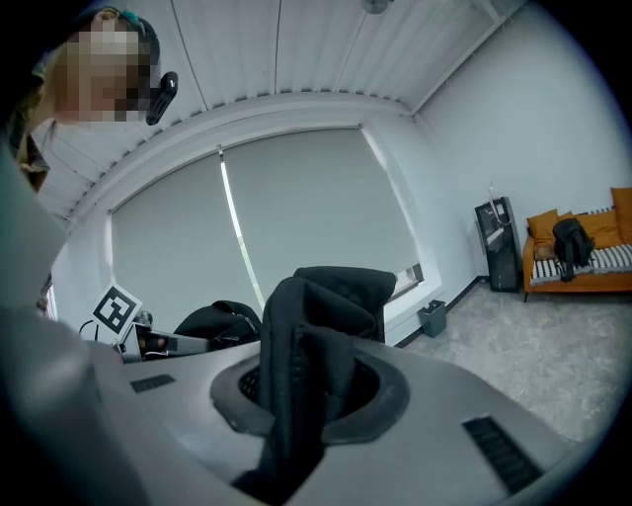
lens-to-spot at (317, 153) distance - 1.3 m.
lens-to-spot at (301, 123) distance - 1.2 m.
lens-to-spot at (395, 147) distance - 1.3 m.
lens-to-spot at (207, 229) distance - 1.1 m.
